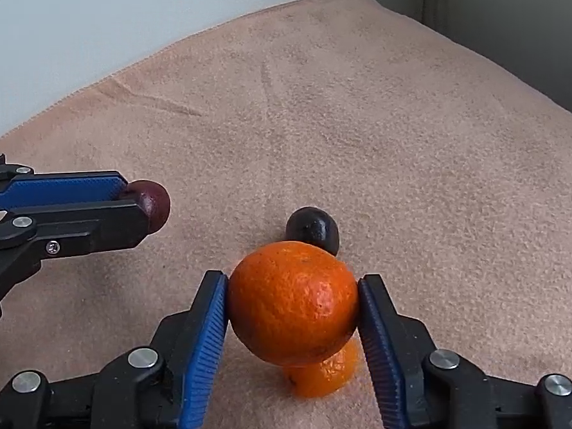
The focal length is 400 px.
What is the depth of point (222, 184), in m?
0.205
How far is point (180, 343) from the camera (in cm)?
8.3
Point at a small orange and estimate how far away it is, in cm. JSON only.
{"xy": [323, 374], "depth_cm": 12.5}
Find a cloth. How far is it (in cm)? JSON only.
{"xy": [415, 138], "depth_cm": 21.4}
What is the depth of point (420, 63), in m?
0.264
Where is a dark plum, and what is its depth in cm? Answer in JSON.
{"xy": [313, 229], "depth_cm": 16.1}
